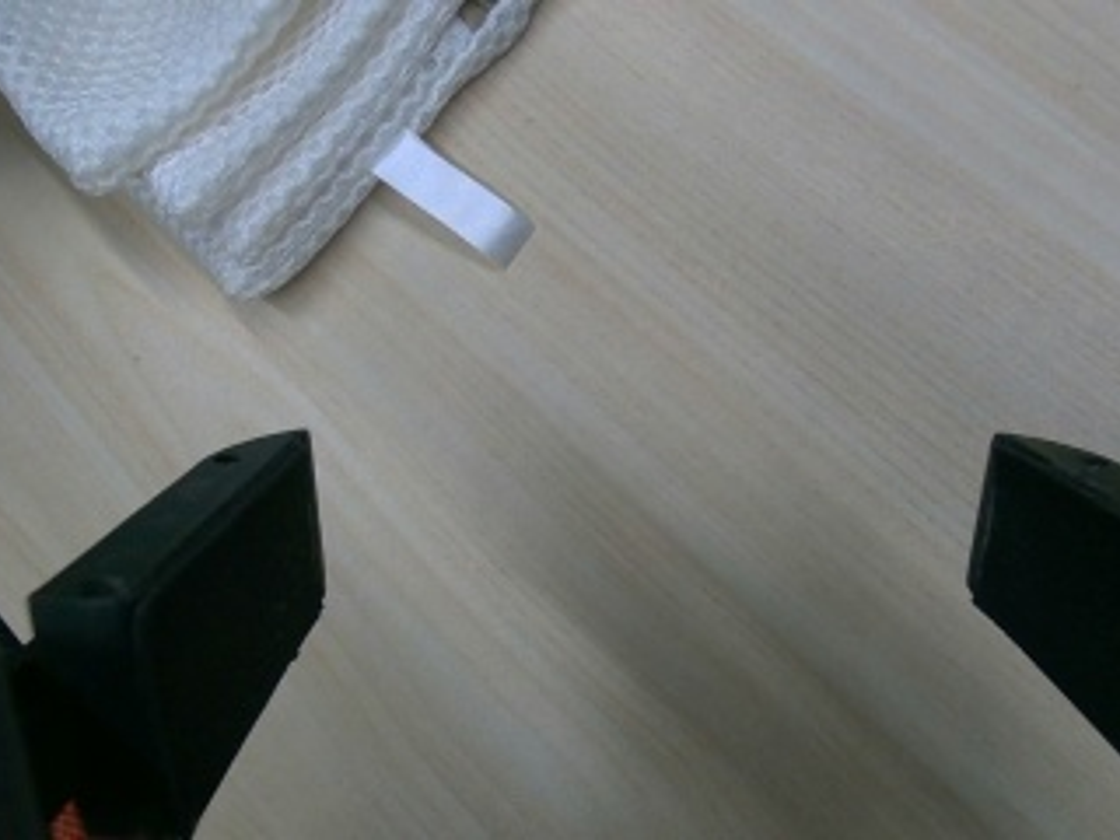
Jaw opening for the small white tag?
I'd put it at 1.1cm.
